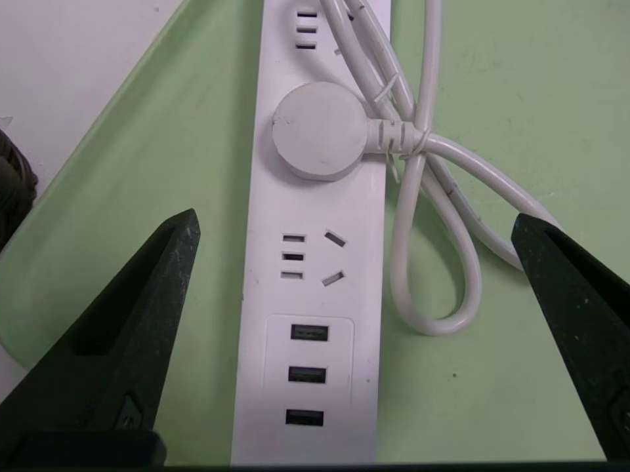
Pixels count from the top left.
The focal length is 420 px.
What is the depth value of the power strip at (x=313, y=275)? Answer in a sentence.
That's 0.146 metres.

In this picture, how far from the camera is point (x=392, y=396)? Answer in a sentence.
Point (x=392, y=396) sits about 0.169 metres away.

Compute the depth of point (x=592, y=208) in camera coordinates. Tell me briefly.
Roughly 0.173 metres from the viewpoint.

Is it point (x=145, y=338) or point (x=328, y=360) that's closer to the camera? Answer in a sentence.
The closer one is point (x=145, y=338).

depth of point (x=335, y=112)
Answer in a sentence.
It's about 0.137 metres away.

